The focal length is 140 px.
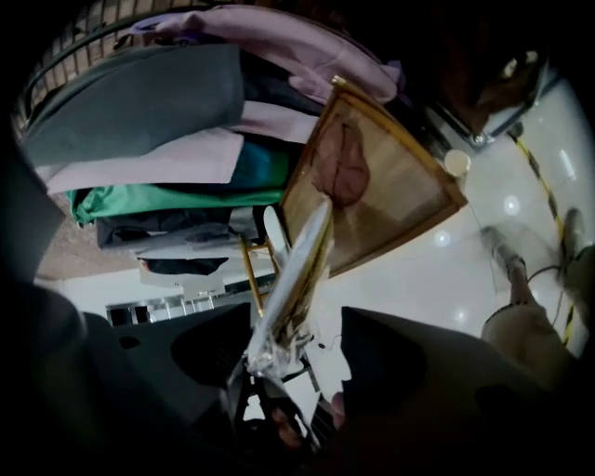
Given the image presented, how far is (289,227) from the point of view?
46.2cm

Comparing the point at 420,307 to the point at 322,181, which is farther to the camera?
the point at 322,181

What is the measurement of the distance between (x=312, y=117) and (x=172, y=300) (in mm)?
3014

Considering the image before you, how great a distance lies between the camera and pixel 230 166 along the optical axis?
21.3 cm

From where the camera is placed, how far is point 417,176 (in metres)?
0.134

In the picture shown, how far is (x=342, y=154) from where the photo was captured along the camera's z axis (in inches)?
8.04

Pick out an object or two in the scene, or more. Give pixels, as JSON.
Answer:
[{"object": "slipper", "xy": [297, 269]}]

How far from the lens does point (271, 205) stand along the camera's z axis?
1.609 ft

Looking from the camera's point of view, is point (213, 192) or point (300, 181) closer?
point (213, 192)

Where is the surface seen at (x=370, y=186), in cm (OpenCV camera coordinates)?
(11.3, -7.6, 19.7)

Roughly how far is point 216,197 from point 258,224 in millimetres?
419

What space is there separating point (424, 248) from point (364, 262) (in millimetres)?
96

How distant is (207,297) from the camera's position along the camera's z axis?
115.0 centimetres

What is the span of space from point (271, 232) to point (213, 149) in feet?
1.240

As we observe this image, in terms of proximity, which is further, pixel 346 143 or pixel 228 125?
pixel 346 143

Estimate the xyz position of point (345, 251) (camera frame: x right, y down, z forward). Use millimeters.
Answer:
(94, 32, 266)

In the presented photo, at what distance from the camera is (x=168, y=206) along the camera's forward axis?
0.823ft

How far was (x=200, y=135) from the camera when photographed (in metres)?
0.151
